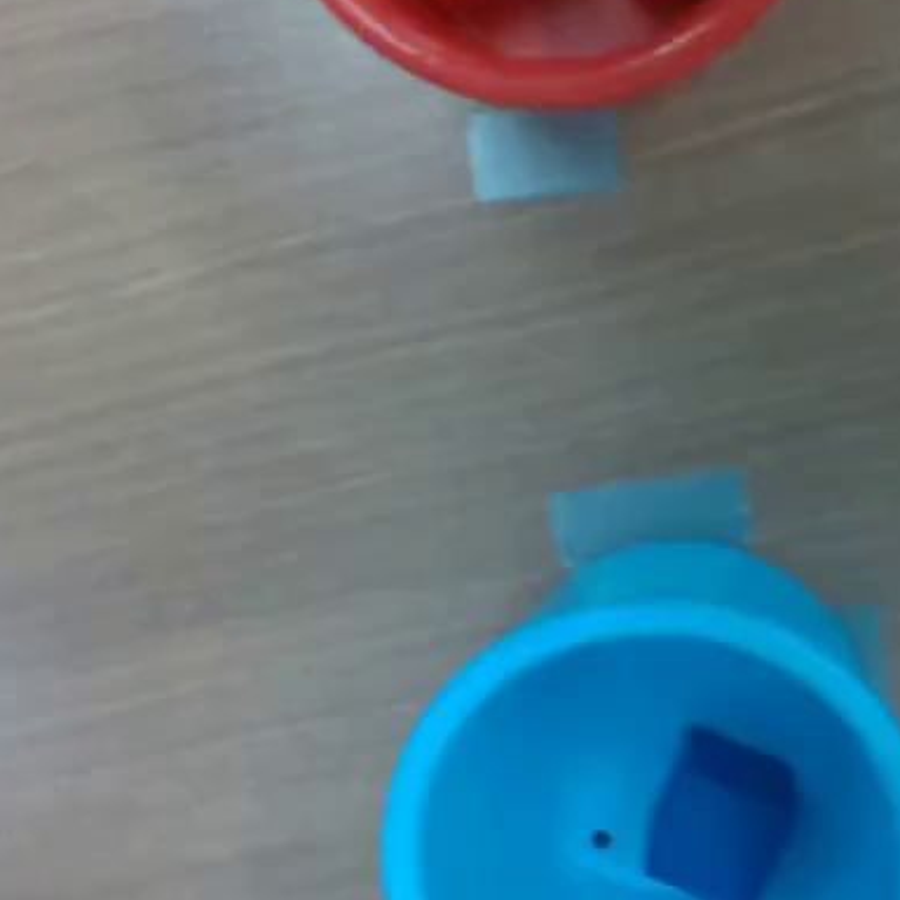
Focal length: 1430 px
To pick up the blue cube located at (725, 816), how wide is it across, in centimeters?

2.9cm.

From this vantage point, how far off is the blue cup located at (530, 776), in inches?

12.6in.

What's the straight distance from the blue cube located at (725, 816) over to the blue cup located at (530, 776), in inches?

1.9in.

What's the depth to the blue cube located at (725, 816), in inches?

11.8in.

